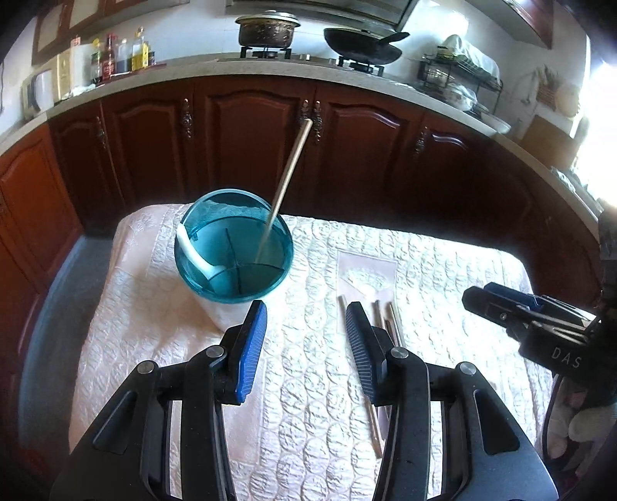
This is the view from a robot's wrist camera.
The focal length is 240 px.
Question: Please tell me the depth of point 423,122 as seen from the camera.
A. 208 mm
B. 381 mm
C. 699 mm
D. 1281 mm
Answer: C. 699 mm

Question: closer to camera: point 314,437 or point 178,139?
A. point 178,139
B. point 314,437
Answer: B. point 314,437

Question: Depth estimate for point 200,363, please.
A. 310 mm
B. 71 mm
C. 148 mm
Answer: B. 71 mm

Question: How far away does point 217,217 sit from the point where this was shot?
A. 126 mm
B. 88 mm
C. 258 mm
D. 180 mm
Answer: C. 258 mm

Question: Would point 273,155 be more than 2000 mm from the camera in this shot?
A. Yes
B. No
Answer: B. No

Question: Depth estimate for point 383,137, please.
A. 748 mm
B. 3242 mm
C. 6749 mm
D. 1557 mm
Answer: A. 748 mm

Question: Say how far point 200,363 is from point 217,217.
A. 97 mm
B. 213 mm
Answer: B. 213 mm

